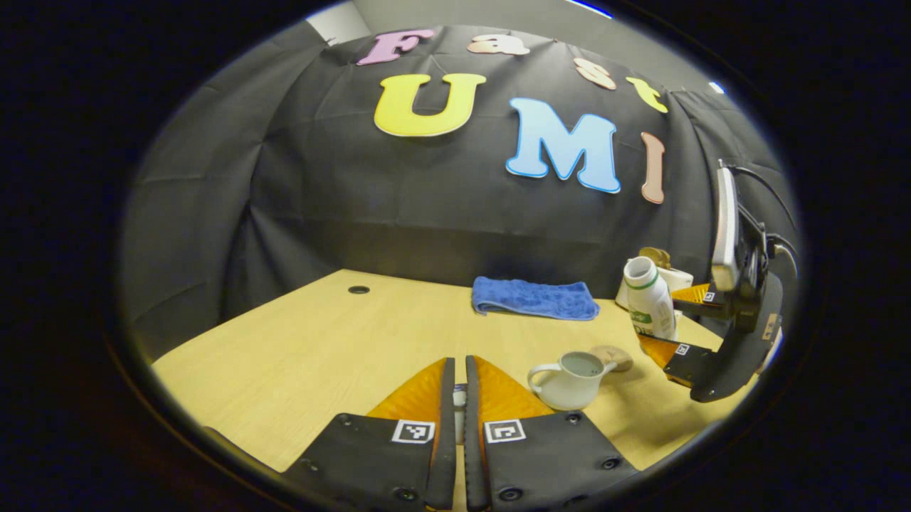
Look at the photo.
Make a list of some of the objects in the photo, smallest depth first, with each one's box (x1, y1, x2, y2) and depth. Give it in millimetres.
1. white ceramic mug: [527, 351, 617, 410], 190 mm
2. blue towel: [472, 277, 600, 320], 540 mm
3. blue letter: [506, 98, 621, 193], 541 mm
4. yellow letter: [374, 73, 486, 137], 547 mm

